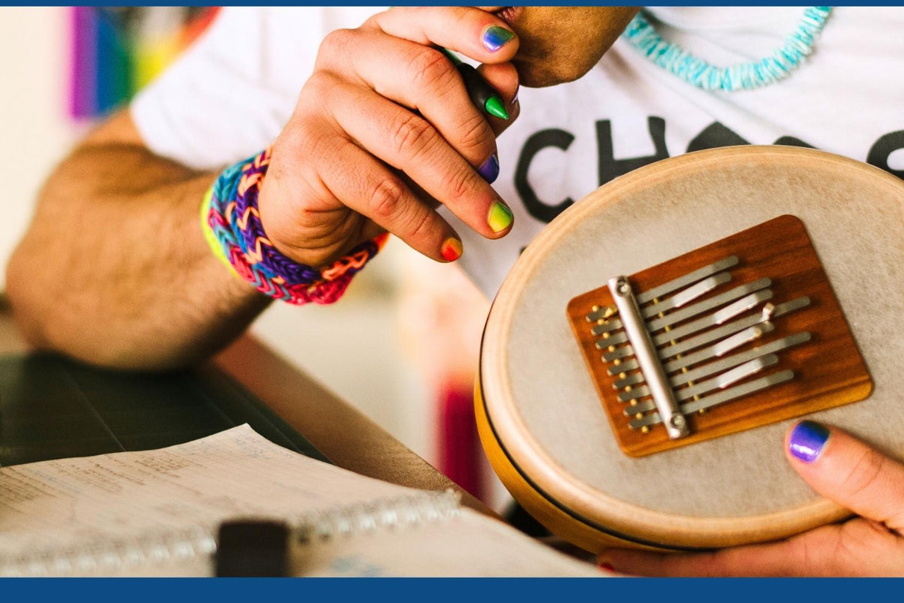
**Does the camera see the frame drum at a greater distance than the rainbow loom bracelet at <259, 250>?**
No

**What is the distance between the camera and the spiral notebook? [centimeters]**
47.2 cm

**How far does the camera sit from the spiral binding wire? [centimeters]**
45.7 cm

